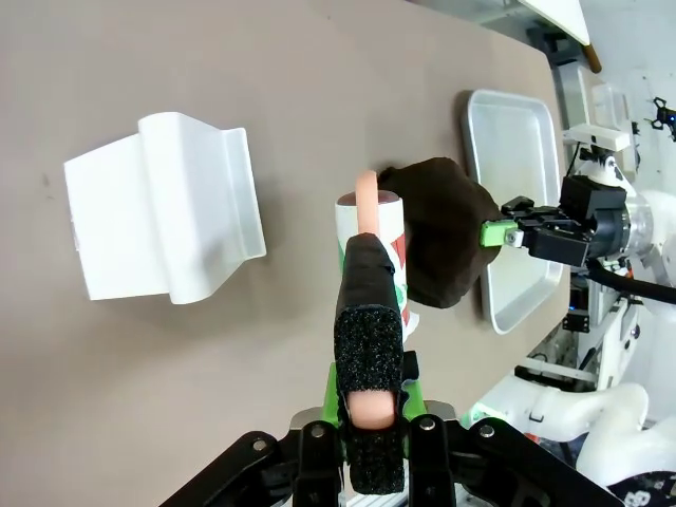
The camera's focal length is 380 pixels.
3D distance between the surface at column 301, row 241 and the surface at column 326, row 315 - 80 millimetres
camera distance difference the surface at column 326, row 315 vs the surface at column 361, row 464 - 273 millimetres
extra camera distance the surface at column 301, row 241 compared to the surface at column 133, row 310 - 89 millimetres
estimated depth of the surface at column 345, row 21 - 360 millimetres
